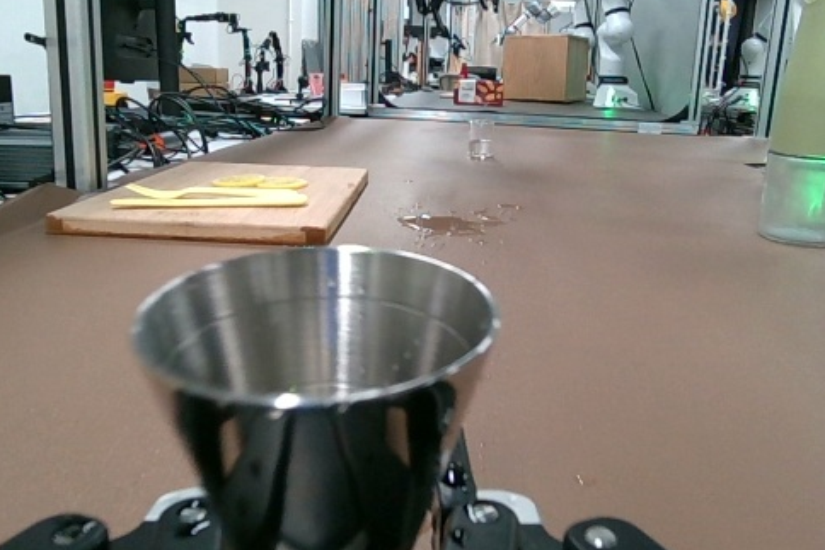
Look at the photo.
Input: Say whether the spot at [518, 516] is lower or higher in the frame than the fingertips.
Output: lower
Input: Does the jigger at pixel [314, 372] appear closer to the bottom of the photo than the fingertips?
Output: no
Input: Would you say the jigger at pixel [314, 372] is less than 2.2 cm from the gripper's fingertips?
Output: no
